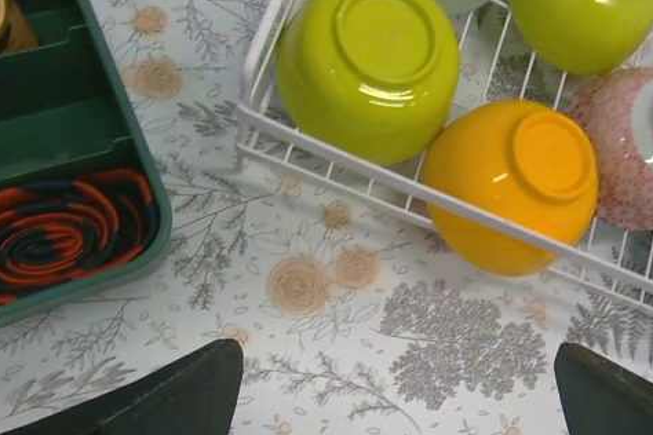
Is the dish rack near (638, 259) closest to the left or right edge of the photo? right
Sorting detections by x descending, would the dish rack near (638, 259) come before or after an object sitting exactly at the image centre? before
